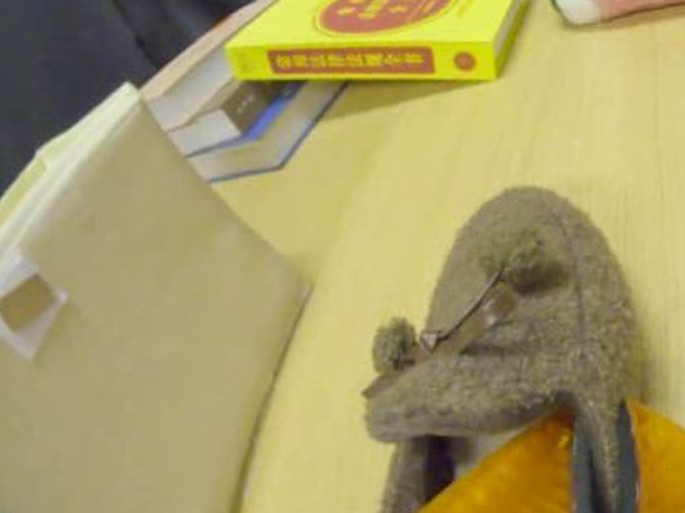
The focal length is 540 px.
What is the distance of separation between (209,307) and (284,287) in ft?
0.194

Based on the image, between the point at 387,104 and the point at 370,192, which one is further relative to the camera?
the point at 387,104

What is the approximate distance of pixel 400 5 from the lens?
44.3cm

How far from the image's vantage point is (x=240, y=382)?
0.937 feet

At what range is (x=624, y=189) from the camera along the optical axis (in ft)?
0.790

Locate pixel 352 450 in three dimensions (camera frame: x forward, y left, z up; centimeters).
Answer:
(24.3, 0.6, -10.3)

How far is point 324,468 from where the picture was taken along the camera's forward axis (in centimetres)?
24.6

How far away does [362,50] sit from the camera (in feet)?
1.367

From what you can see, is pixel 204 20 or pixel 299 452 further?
pixel 204 20

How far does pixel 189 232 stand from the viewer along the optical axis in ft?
0.885

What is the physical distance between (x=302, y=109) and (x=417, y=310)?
31.3 centimetres

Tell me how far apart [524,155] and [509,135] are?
0.030 metres

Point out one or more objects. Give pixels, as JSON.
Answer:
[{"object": "beige storage box", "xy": [114, 378]}]

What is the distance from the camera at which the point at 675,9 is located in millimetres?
321

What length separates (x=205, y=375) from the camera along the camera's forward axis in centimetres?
27.0

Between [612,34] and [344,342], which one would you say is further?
[612,34]

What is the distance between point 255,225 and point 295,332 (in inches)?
5.95

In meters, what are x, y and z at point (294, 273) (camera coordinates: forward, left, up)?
(0.329, 0.031, -0.012)
